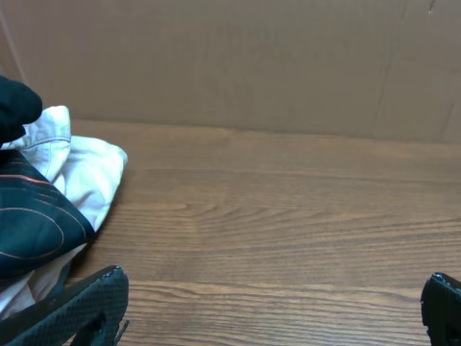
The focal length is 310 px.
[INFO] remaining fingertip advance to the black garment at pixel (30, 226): 9.9 cm
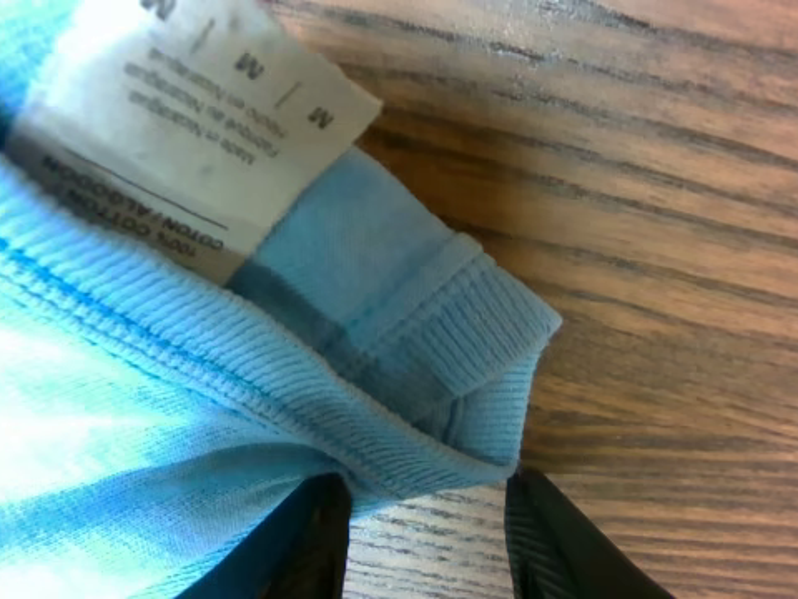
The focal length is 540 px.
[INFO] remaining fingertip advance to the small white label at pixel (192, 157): 0.9 cm
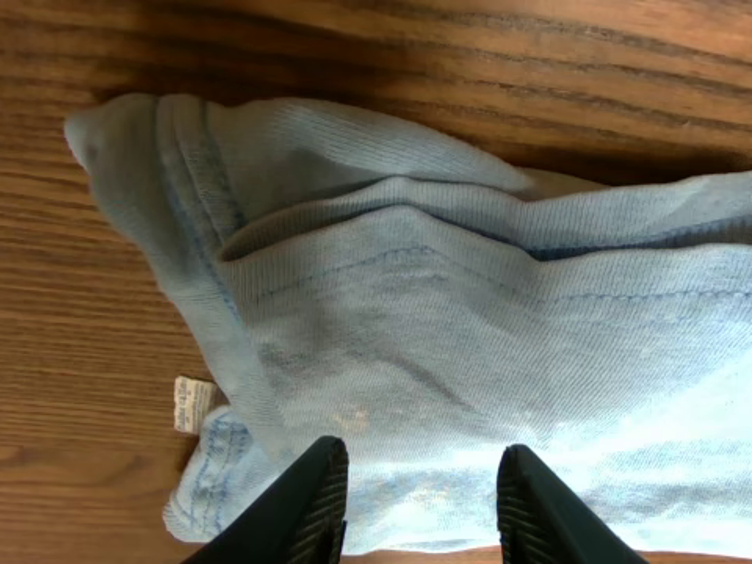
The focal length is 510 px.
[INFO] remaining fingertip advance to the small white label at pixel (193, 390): 5.3 cm
